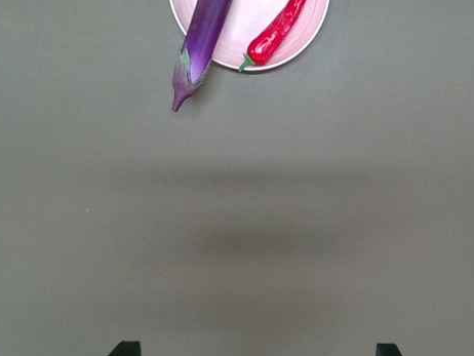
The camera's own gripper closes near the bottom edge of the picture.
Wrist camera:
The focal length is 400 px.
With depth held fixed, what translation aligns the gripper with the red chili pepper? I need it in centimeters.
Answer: Right: 0.9 cm and up: 25.9 cm.
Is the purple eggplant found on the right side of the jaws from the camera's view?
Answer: No.
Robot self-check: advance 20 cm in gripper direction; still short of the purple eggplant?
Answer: Yes.
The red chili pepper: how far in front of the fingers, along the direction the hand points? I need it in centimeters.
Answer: Roughly 34.8 cm.
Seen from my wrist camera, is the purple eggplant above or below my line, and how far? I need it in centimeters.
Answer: Up: 25.0 cm.
